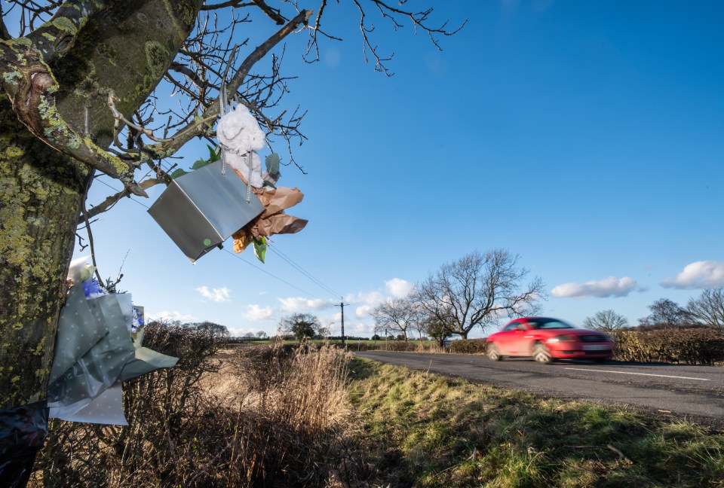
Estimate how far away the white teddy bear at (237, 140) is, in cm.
104.7
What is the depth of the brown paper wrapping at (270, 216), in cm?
109.6
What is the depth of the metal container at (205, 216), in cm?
100.9
